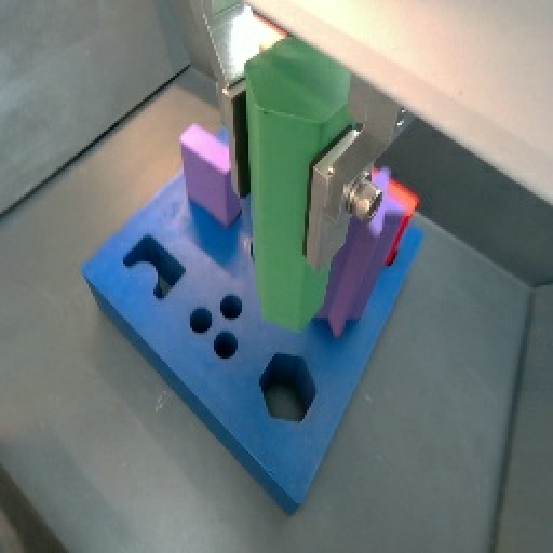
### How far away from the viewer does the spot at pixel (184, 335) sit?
About 268 mm

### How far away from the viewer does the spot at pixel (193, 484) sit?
About 268 mm

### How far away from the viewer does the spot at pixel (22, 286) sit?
About 333 mm

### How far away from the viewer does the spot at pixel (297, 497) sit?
About 225 mm

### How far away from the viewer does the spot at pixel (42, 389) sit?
About 291 mm

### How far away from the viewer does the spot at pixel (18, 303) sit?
About 324 mm

